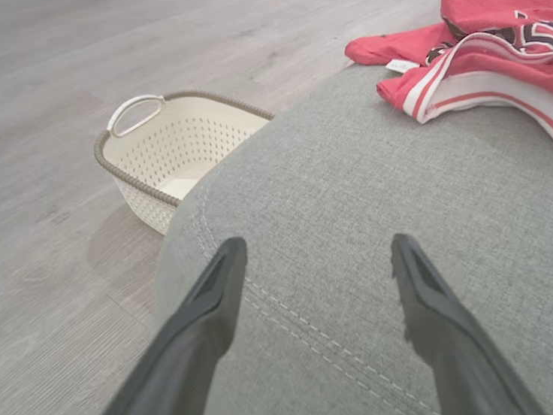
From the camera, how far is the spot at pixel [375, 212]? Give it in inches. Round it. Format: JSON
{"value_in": 8}
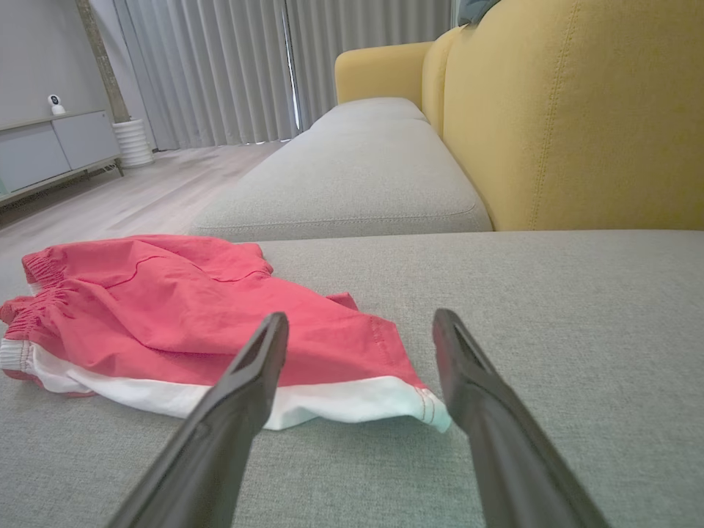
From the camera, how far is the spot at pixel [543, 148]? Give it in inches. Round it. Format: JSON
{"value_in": 20}
